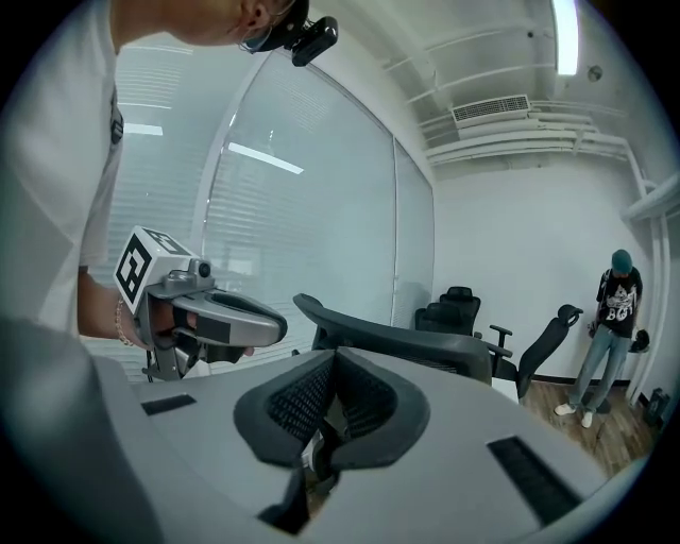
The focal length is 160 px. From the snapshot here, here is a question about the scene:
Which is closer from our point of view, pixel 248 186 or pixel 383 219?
pixel 248 186

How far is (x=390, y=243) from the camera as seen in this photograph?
3.378 feet

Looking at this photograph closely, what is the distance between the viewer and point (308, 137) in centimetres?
57.4

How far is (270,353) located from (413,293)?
1.237 m

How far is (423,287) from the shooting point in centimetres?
151.9

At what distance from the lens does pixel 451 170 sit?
1718mm

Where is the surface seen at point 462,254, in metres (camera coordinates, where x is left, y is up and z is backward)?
(-1.450, 0.170, -1.641)

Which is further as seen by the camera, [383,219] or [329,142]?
[383,219]

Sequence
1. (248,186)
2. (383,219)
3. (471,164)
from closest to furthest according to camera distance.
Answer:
1. (248,186)
2. (383,219)
3. (471,164)

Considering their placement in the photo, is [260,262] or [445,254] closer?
[260,262]

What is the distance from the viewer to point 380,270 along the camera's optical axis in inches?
37.74

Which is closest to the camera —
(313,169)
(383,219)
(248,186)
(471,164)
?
(248,186)

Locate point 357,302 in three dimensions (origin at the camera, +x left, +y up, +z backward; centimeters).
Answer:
(-8.6, -17.4, -81.8)

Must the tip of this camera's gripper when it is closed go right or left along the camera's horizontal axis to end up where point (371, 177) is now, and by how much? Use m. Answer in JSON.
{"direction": "right", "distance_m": 0.190}

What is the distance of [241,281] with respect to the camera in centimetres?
44.6

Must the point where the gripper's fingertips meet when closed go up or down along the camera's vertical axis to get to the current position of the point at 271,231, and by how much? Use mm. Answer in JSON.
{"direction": "up", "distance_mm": 179}

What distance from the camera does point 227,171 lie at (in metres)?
0.391

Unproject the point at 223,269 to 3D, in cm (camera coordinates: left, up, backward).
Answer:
(34.4, -0.2, -41.0)

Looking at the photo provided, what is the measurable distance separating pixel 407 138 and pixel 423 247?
3.653ft

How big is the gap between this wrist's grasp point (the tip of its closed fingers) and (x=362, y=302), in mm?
763

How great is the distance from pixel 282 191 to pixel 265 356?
0.587 meters

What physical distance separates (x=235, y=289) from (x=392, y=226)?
980 mm

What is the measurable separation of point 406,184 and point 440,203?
3.096 ft

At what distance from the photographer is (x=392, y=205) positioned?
1.051m

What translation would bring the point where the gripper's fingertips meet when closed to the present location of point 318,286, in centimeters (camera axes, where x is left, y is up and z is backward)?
(8.6, -1.9, -54.1)

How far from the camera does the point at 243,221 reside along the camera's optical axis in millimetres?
443

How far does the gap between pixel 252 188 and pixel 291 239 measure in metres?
0.219
